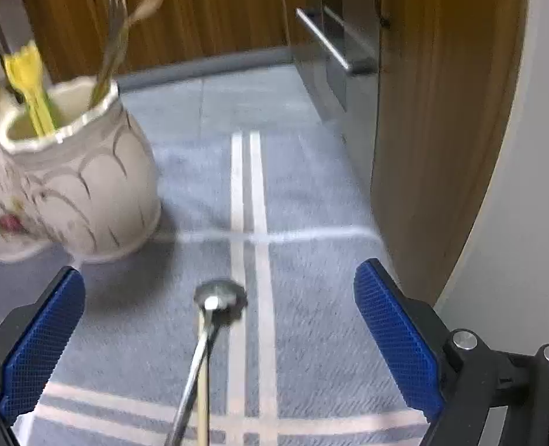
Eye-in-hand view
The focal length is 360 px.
Would you say pixel (496, 76) or pixel (170, 23) is farther from the camera?
Answer:
pixel (170, 23)
From where this photo was taken, how far away is pixel (337, 35)?
Answer:
75.2 centimetres
How far does pixel (160, 46) lie from the point of view of this shot?
Answer:
143.4 centimetres
Relative to the camera, is pixel (486, 281) nearer than pixel (503, 76)?
Answer:
yes
So how far away from us is pixel (368, 142) in this picture?
Answer:
72.4 centimetres
